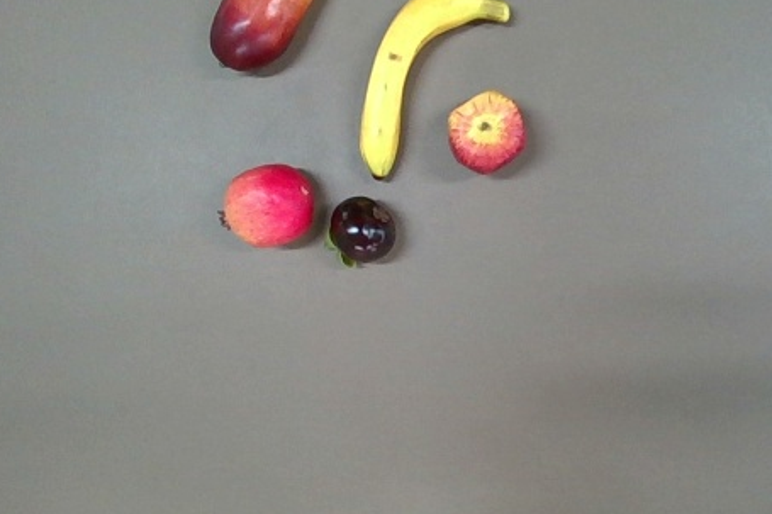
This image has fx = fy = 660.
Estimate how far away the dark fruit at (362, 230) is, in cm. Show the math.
Real span ≈ 5.8 cm
Opposite edges: (362, 197), (362, 262)
Span in the image = 262 - 197 = 65 px
Depth = focal length · real span / span in the image = 660 · 5.8 / 65 = 58.9 cm
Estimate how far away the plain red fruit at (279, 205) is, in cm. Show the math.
Real span ≈ 7.8 cm
Opposite edges: (224, 205), (314, 205)
Span in the image = 314 - 224 = 90 px
Depth = focal length · real span / span in the image = 660 · 7.8 / 90 = 57.2 cm
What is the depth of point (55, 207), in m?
0.652
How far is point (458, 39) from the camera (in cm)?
60.7
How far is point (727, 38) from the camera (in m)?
0.592
